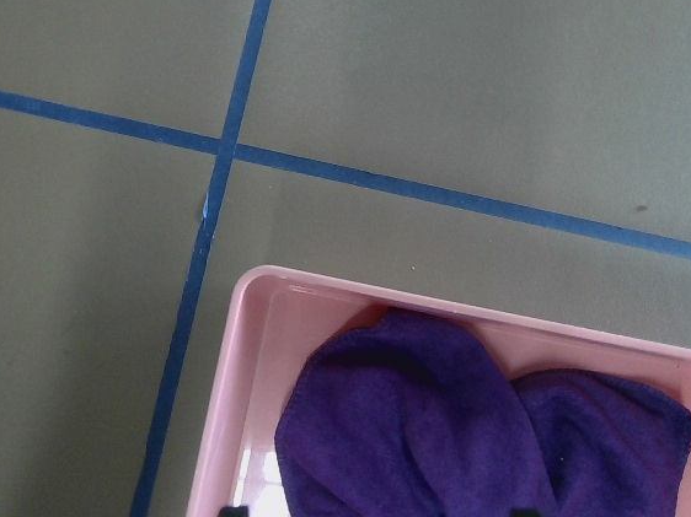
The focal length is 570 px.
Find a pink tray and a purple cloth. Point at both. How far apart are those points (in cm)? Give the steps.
Pink tray: at (285, 311), depth ≈ 34.4 cm
Purple cloth: at (403, 424), depth ≈ 32.0 cm
Gap in the image plane ≈ 9.1 cm
Depth gap = 34.4 − 32.0 = 2.4 cm
Total distance = √(gap in the image plane² + depth gap²) = √(9.1² + 2.4²) = 9.4 cm
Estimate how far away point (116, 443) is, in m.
0.34
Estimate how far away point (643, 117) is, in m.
0.37
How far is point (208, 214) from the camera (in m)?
0.35
